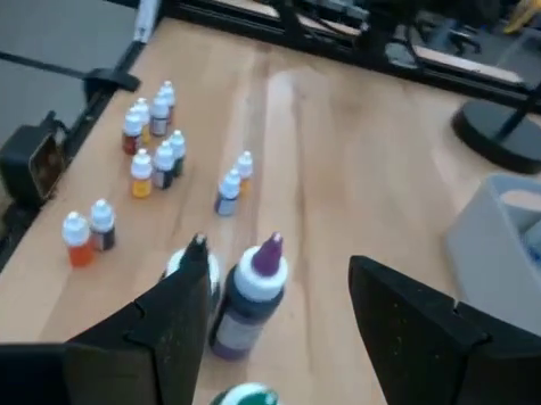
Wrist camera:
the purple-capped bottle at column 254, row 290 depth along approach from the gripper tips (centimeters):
7.2
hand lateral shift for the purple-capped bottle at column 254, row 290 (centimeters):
left: 0.6
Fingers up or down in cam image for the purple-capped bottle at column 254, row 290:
down
